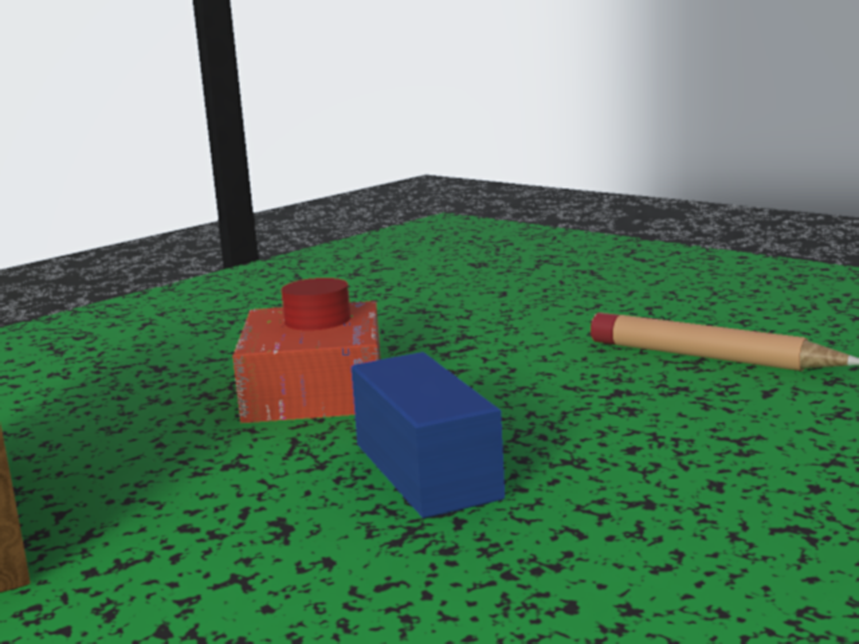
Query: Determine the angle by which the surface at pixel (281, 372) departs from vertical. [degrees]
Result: 0 deg
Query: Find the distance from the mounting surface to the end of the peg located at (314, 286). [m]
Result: 0.016 metres
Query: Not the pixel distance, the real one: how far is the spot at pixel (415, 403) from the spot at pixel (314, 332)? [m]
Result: 0.115 metres
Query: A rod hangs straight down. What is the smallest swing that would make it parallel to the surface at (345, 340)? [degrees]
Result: 89 deg
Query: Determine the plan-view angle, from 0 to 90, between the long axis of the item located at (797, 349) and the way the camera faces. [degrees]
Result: 54 deg
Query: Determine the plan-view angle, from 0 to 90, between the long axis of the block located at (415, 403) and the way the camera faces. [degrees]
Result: 21 deg
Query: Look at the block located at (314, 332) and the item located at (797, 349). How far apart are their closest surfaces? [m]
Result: 0.103 metres
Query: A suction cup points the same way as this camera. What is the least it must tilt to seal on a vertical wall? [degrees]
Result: 17 deg
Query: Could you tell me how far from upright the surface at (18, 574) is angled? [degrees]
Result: 0 deg
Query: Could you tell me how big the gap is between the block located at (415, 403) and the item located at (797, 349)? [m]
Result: 0.126 metres
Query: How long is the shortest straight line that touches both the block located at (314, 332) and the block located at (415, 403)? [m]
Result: 0.030 metres
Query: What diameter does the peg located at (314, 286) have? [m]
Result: 0.030 metres
